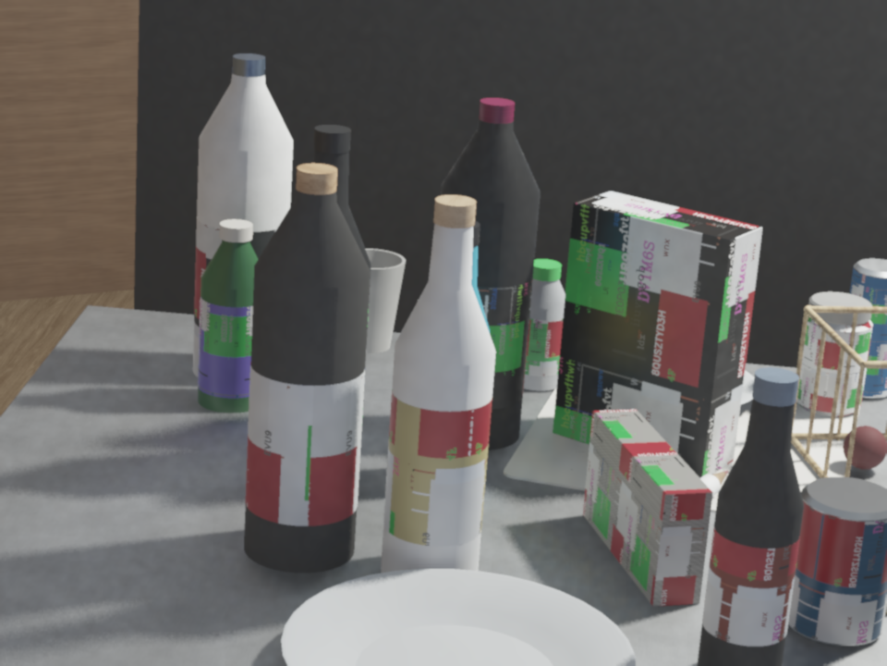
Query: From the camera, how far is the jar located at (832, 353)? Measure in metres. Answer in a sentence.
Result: The jar located at (832, 353) sits about 1.91 metres away.
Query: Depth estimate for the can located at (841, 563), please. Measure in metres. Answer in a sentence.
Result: It's roughly 1.46 metres from the lens.
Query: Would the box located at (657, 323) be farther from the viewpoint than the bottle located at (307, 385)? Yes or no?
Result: yes
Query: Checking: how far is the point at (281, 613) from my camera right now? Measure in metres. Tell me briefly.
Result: About 1.48 metres from the camera.
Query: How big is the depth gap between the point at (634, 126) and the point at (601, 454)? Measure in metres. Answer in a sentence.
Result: That's about 0.65 metres.
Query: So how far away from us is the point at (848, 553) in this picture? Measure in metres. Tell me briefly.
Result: Roughly 1.46 metres.
